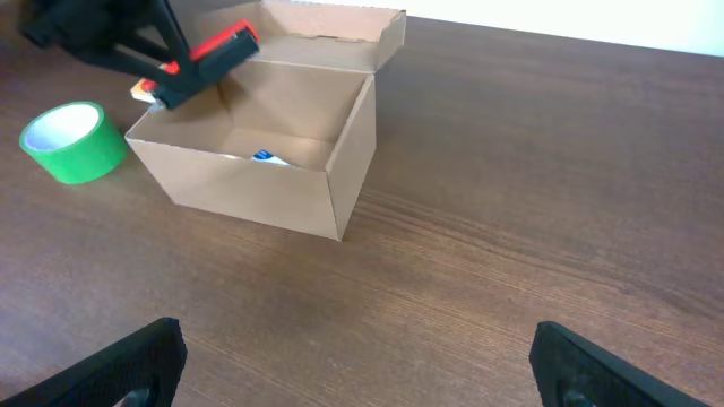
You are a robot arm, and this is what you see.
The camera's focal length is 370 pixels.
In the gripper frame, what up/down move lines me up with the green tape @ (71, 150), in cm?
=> It's 4.3 centimeters down in the gripper's frame.
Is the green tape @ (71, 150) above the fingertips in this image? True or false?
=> True.
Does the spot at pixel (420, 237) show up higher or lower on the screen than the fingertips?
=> In the image, the spot at pixel (420, 237) appears higher than the fingertips.
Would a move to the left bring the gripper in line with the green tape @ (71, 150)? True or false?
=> true
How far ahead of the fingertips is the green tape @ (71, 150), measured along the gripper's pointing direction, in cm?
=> 31.1 centimeters along the approach axis.
